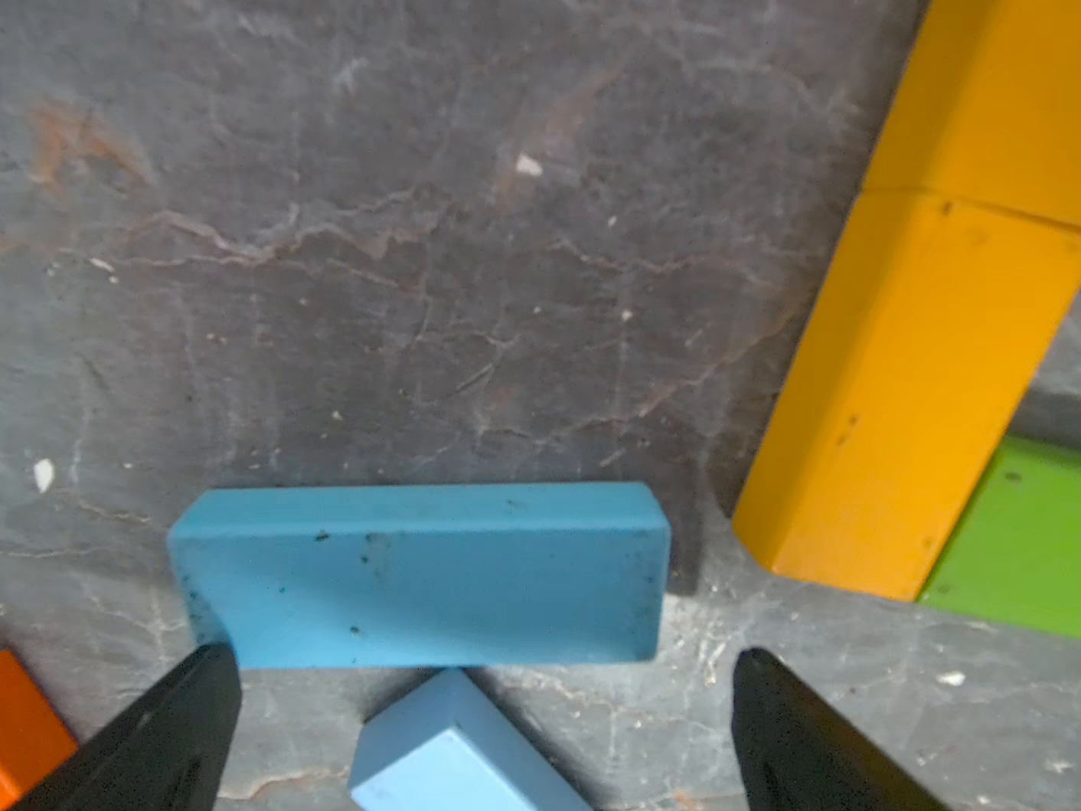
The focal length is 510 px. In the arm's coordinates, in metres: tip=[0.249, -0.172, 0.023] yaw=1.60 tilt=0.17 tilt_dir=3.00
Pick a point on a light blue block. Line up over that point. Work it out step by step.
Light blue block: pixel (372, 573)
Where the gripper would land: (478, 676)
Offset right in the picture ≈ -0.018 m
Offset up in the picture ≈ 0.021 m
Picture right, in the arm's axes = (cos(yaw), sin(yaw)) = (cos(1.60), sin(1.60)) = (-0.029, 1.000)
Picture up, in the arm's axes = (-sin(yaw), cos(yaw)) = (-1.000, -0.029)
Move = offset right · picture right + offset up · picture up = -0.018 · (-0.029, 1.000) + 0.021 · (-1.000, -0.029) = (-0.020, -0.019) m
Target = tip + move = (0.249, -0.172) + (-0.020, -0.019) = (0.229, -0.191) m
Length of the move = √((-0.020)² + (-0.019)²) = 0.028 m
Lined up before the move (within 0.02 m)? 0.028 ≥ 0.02, so no
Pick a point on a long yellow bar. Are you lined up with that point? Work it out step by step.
Long yellow bar: pixel (1061, 40)
Where the gripper would land: (478, 676)
Offset right in the picture ≈ 0.077 m
Offset up in the picture ≈ 0.097 m
Picture right, in the arm's axes = (cos(yaw), sin(yaw)) = (cos(1.60), sin(1.60)) = (-0.029, 1.000)
Picture up, in the arm's axes = (-sin(yaw), cos(yaw)) = (-1.000, -0.029)
Move = offset right · picture right + offset up · picture up = 0.077 · (-0.029, 1.000) + 0.097 · (-1.000, -0.029) = (-0.099, 0.074) m
Target = tip + move = (0.249, -0.172) + (-0.099, 0.074) = (0.150, -0.098) m
Length of the move = √((-0.099)² + 0.074²) = 0.124 m
Lined up (within 0.02 m)? 0.124 ≥ 0.02, so no
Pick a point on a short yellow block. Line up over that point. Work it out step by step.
Short yellow block: pixel (954, 279)
Where the gripper would land: (478, 676)
Offset right in the picture ≈ 0.071 m
Offset up in the picture ≈ 0.068 m
Picture right, in the arm's axes = (cos(yaw), sin(yaw)) = (cos(1.60), sin(1.60)) = (-0.029, 1.000)
Picture up, in the arm's axes = (-sin(yaw), cos(yaw)) = (-1.000, -0.029)
Move = offset right · picture right + offset up · picture up = 0.071 · (-0.029, 1.000) + 0.068 · (-1.000, -0.029) = (-0.070, 0.069) m
Target = tip + move = (0.249, -0.172) + (-0.070, 0.069) = (0.179, -0.103) m
Length of the move = √((-0.070)² + 0.069²) = 0.098 m
Lined up before the move (within 0.02 m)? 0.098 ≥ 0.02, so no
